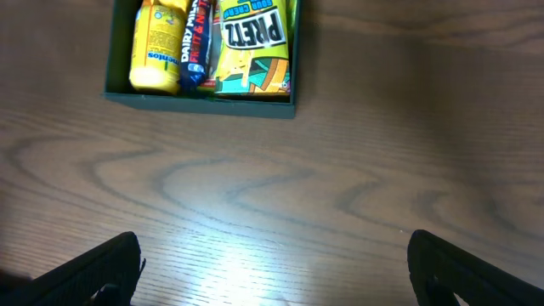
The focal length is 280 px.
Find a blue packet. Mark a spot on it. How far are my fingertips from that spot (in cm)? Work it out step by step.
Where the fingertips would meet: pixel (268, 253), depth ≈ 9.5 cm
Blue packet: pixel (197, 35), depth ≈ 30.5 cm
Forward = object depth - fingertip depth = 30.5 - 9.5 = 21.0 cm
Right of the fingertips ≈ -8.0 cm
Down from the fingertips ≈ -16.4 cm
Distance = √(forward² + right² + down²) = √(21.0² + (-8.0)² + (-16.4)²) = 27.8 cm
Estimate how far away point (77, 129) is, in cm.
36.3
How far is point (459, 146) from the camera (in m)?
0.33
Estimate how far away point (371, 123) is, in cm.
33.9
